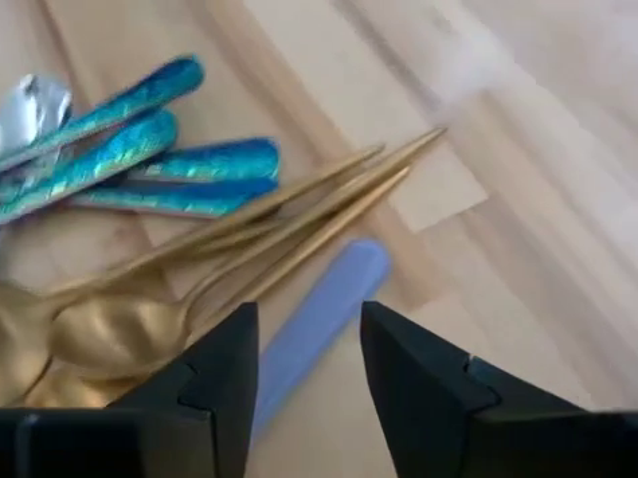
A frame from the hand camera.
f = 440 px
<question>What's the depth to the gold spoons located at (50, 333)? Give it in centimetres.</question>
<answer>Maybe 12.3 centimetres.</answer>
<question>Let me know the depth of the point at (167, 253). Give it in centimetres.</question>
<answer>Its depth is about 15.1 centimetres.</answer>
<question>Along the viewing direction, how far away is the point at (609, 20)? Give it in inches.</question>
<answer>Maybe 10.3 inches.</answer>
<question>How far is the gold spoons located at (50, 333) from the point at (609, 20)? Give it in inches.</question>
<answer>Around 12.5 inches, point to point.</answer>
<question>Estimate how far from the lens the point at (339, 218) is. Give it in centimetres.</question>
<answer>Approximately 17.2 centimetres.</answer>
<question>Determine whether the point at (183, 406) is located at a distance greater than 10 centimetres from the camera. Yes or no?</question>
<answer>no</answer>
